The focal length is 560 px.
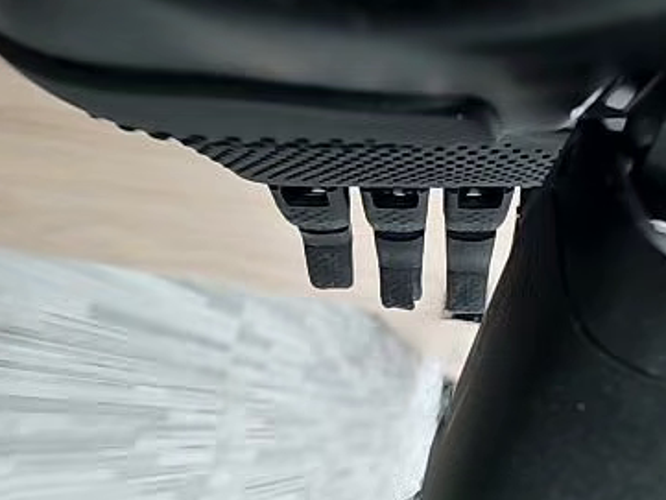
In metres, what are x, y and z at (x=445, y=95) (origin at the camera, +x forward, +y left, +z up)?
(0.057, -0.011, 0.016)

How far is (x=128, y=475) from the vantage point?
1309 millimetres

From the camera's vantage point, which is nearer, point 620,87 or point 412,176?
point 620,87

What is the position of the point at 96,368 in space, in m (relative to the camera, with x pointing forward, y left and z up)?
(1.215, 0.452, -0.237)

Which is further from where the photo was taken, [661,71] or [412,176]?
[412,176]

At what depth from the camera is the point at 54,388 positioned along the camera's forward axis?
1.125 metres

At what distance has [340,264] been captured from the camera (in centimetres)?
18.3

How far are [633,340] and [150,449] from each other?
1.461 m

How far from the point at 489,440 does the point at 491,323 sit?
0.014m

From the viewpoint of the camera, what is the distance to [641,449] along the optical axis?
0.175 ft

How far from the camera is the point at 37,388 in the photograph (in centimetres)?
109.1

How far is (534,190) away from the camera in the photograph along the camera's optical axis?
0.072m

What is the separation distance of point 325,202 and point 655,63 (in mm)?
91

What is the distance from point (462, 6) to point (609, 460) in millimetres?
48

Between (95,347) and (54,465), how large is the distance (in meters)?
0.222

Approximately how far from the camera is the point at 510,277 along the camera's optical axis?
6.6 centimetres

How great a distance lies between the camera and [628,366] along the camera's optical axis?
0.052m

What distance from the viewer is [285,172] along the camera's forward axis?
9.1 cm

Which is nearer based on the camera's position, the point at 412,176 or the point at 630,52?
the point at 630,52

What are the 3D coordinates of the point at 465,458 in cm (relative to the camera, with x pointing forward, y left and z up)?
(6.7, -1.6, -2.6)
